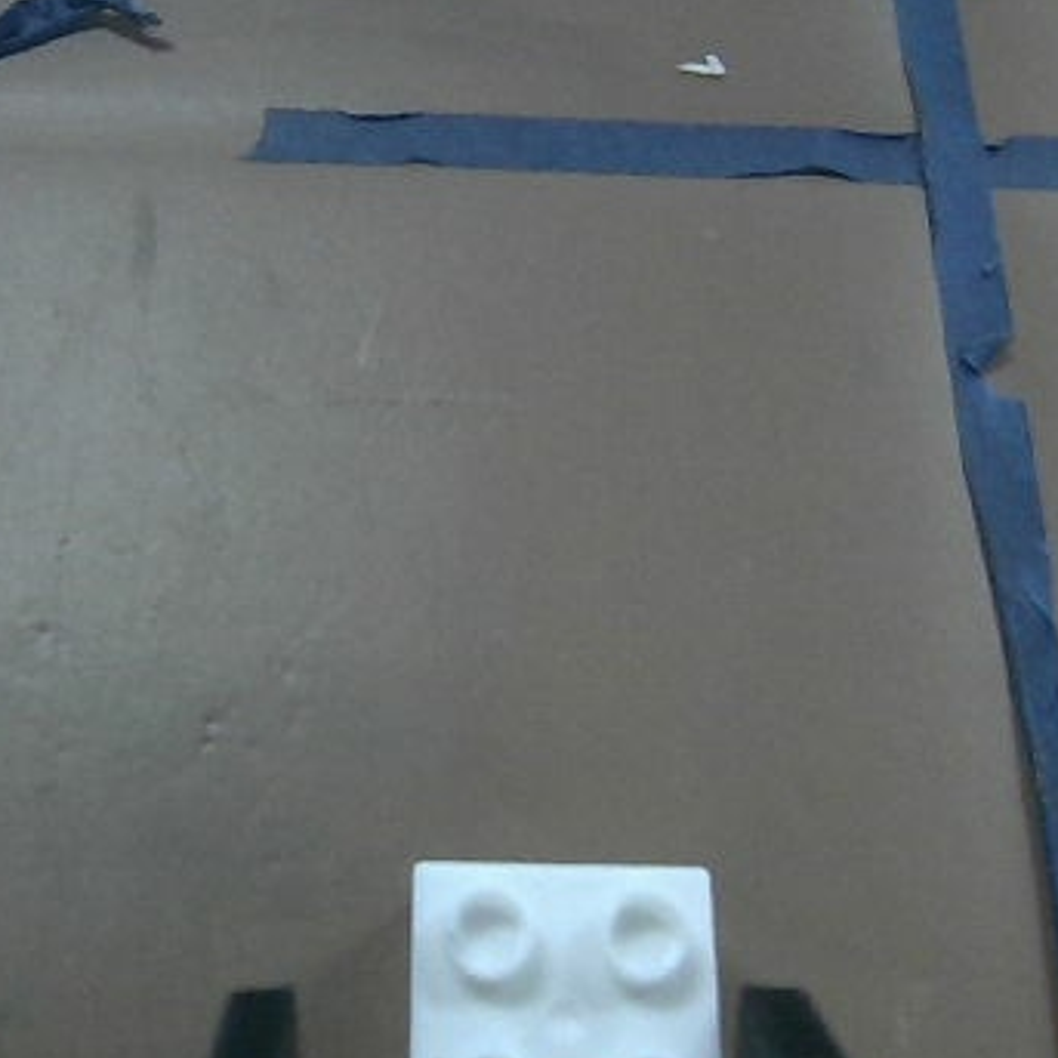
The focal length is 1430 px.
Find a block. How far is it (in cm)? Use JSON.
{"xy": [566, 979], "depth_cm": 14.6}
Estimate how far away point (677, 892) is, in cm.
15.0
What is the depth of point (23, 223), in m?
0.210
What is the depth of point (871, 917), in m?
0.169
